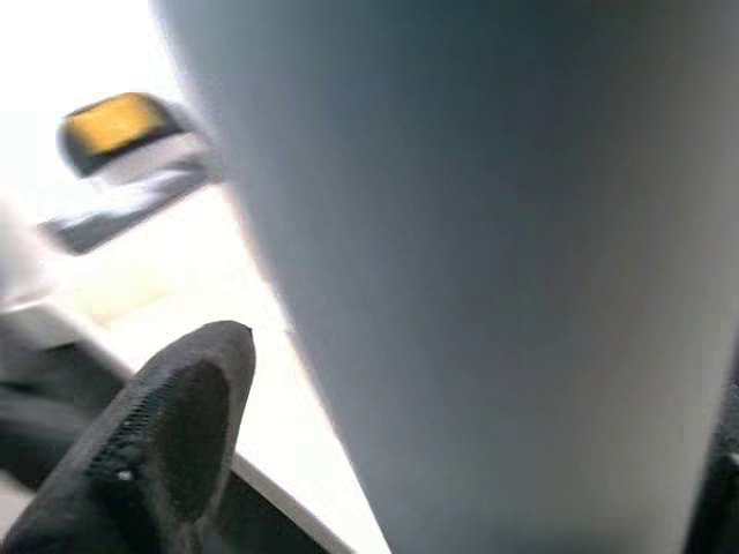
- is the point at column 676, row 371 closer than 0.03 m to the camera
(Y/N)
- N
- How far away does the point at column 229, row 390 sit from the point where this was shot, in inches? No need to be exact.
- It's 3 in away.
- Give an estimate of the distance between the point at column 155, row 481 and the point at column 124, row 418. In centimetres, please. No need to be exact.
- Just about 1 cm.
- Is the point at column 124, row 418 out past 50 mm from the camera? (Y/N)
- Y
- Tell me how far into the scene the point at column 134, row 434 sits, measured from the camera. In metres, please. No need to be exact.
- The point at column 134, row 434 sits about 0.06 m away.
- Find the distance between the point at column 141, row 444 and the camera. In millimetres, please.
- About 61 mm from the camera.
